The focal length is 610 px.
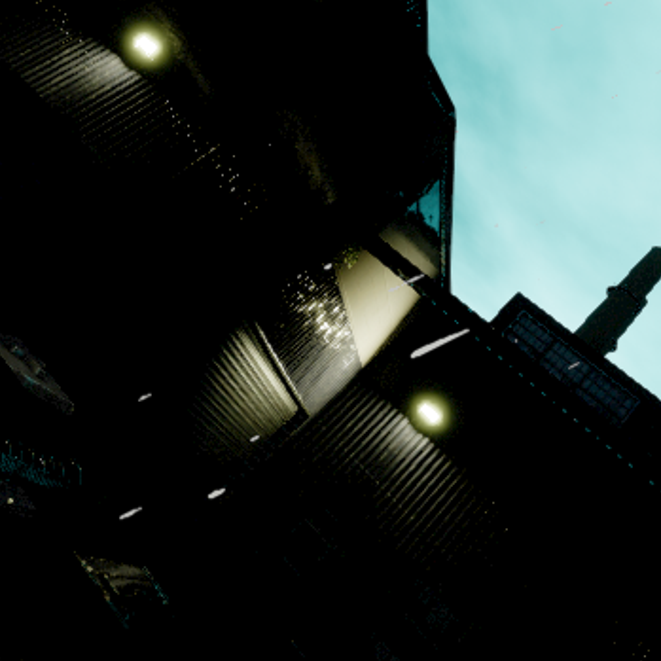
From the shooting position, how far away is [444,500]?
12303mm

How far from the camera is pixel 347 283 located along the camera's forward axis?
1049 cm

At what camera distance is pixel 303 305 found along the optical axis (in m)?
9.96

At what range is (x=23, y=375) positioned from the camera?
548 cm

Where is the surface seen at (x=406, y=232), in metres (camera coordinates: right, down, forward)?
(1.41, -1.77, 10.75)

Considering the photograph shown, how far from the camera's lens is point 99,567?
241cm

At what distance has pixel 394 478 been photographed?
41.5 ft

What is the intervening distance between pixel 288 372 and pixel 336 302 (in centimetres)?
156

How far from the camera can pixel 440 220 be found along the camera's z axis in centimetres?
1142

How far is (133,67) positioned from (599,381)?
13.3 m

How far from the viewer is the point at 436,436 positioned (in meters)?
12.9

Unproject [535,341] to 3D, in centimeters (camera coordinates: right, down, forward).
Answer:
(585, 36, 1662)

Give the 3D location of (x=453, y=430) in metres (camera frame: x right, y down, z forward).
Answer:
(2.67, 2.12, 12.84)

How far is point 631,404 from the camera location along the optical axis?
50.7ft
